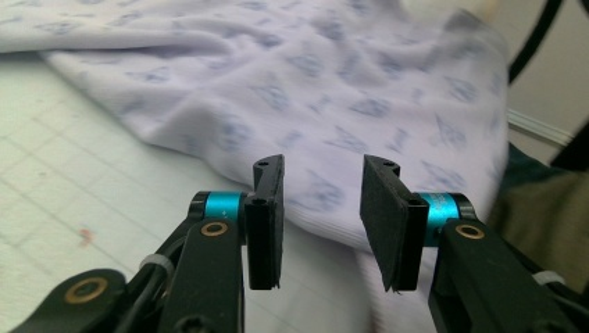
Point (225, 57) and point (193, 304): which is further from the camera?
Point (225, 57).
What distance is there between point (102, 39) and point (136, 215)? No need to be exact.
157 millimeters.
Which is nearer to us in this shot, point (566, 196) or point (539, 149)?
Point (566, 196).
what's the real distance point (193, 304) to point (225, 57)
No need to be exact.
226 millimeters.
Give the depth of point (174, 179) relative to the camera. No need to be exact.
177 millimeters.
